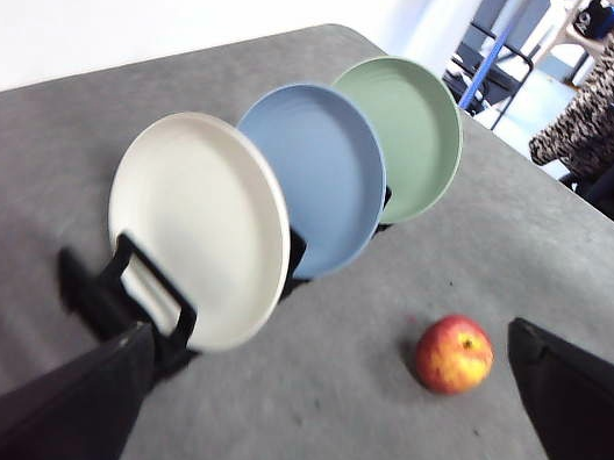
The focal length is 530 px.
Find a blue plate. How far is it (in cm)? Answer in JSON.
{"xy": [318, 174], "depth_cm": 56.4}
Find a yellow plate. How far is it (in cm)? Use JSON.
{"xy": [197, 230], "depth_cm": 49.1}
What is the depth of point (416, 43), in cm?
143.3
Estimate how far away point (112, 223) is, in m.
0.501
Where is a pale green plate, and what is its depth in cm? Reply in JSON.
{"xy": [404, 139], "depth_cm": 64.7}
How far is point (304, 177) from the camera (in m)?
0.573
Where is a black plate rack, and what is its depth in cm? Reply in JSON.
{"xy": [138, 302], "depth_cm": 49.1}
